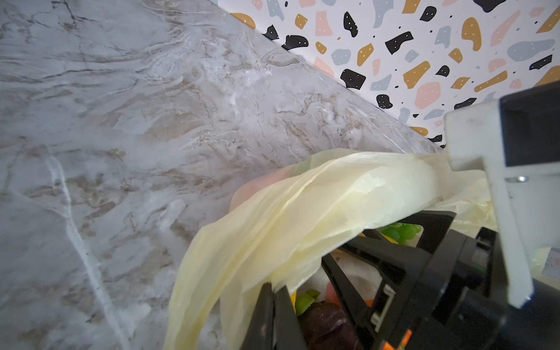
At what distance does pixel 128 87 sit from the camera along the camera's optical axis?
7.89 inches

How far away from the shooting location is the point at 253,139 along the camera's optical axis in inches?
9.49

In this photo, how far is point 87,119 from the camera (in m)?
0.171

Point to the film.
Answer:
(302, 212)

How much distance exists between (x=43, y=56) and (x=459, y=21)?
57.0cm

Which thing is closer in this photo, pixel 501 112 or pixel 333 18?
pixel 501 112

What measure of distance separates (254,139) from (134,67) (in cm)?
14.5

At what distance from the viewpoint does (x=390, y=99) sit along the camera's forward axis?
460 millimetres

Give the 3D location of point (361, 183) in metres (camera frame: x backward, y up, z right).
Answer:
(-0.098, -0.001, 0.042)

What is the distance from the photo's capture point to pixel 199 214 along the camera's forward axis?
0.178 m

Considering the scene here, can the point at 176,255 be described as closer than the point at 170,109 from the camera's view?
Yes

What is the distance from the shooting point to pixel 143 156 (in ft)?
0.585

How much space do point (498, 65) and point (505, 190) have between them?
496mm

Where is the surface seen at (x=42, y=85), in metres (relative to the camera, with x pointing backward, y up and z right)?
(-0.168, 0.077, -0.199)

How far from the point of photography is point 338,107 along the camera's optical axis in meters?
0.360

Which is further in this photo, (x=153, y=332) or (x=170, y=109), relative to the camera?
(x=170, y=109)

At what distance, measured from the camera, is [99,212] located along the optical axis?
0.486 feet
